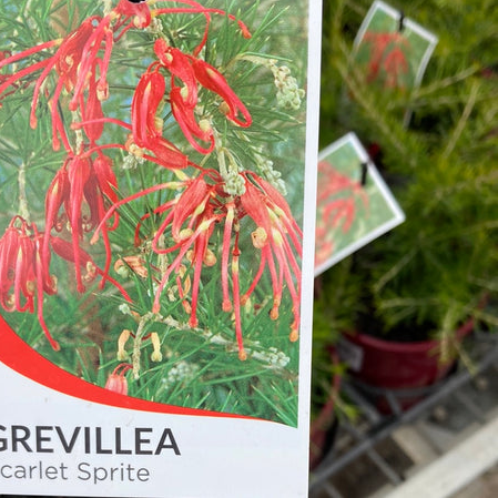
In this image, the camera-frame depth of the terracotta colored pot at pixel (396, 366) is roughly 113.5 cm.
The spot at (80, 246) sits 64.8 cm from the camera.
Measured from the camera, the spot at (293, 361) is 65.3 cm away.
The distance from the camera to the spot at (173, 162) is 63.8 cm.
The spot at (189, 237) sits 64.5 cm from the camera.
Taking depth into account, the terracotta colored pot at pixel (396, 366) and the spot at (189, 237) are 56.3 cm apart.
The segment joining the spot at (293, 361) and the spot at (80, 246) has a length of 15.6 cm.
